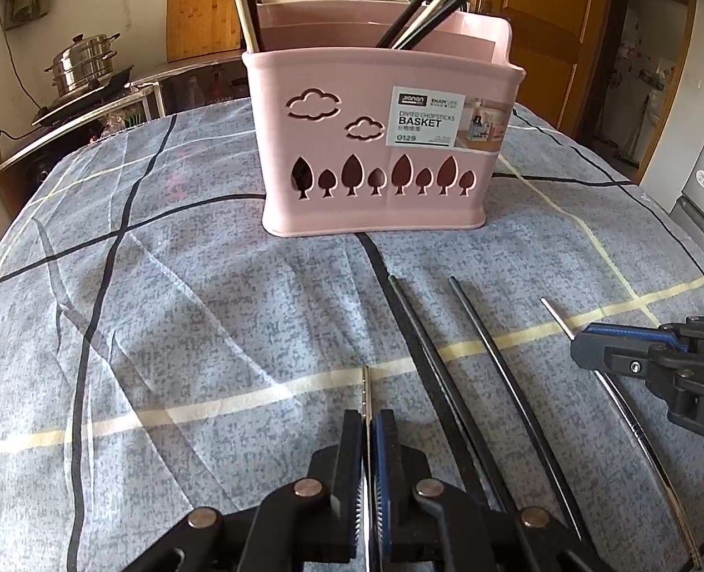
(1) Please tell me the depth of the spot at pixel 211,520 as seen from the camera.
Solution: About 6.0 cm.
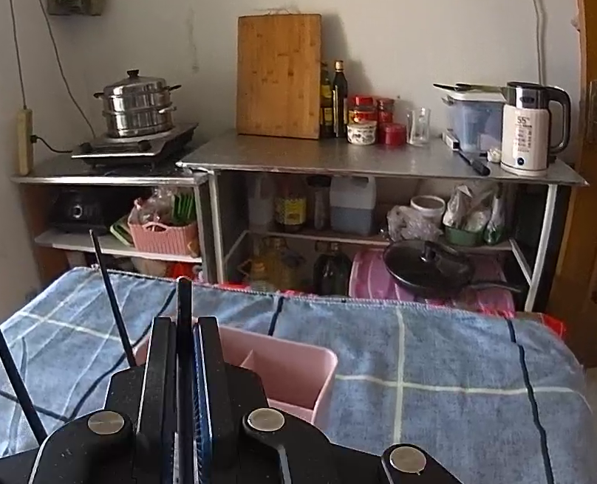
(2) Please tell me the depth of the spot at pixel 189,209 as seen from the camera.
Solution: About 136.2 cm.
